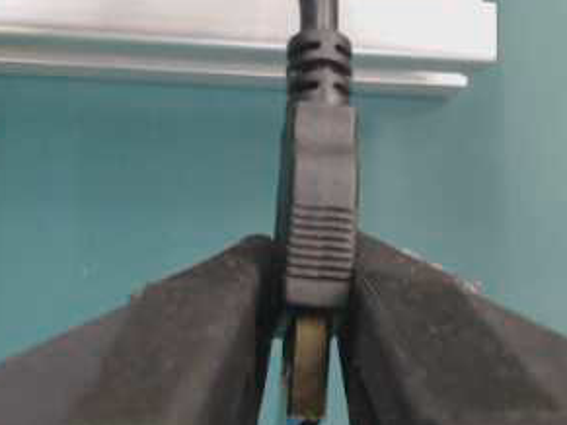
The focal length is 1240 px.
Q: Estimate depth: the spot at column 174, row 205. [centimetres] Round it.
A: 23cm
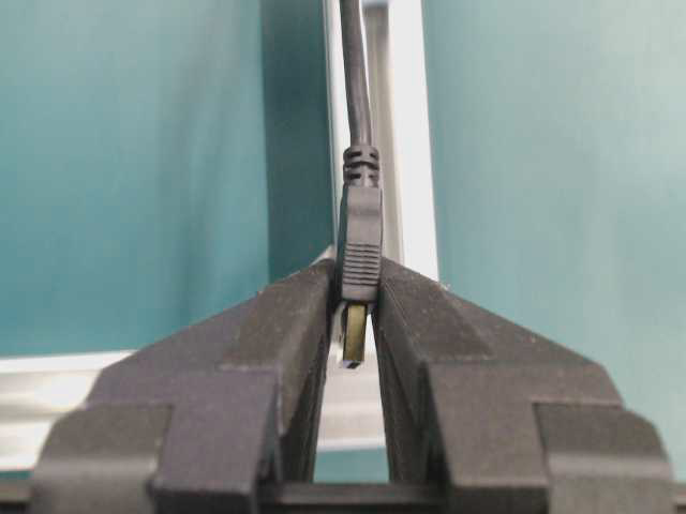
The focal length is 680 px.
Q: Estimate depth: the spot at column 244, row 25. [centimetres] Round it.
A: 23cm
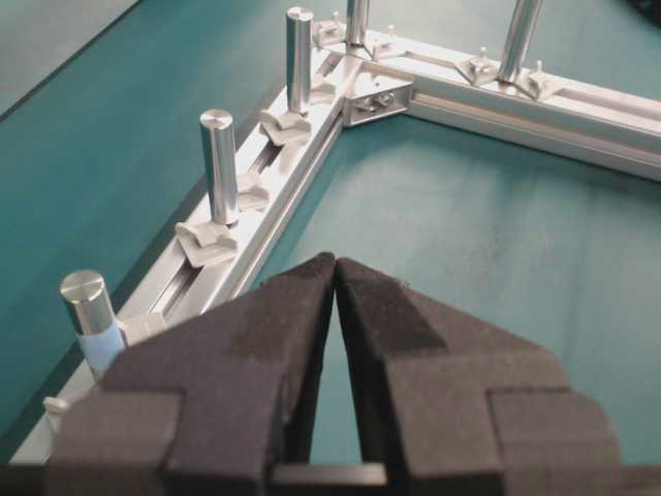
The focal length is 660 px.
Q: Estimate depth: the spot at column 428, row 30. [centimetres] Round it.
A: 42cm
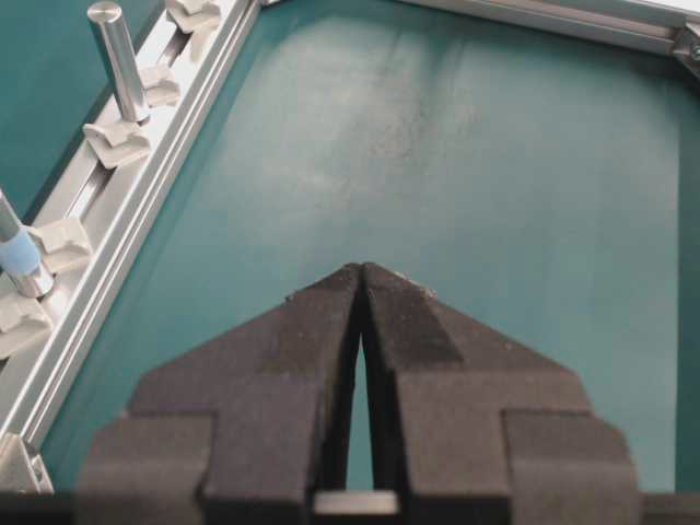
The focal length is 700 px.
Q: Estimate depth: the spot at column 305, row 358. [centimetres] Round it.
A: 9cm
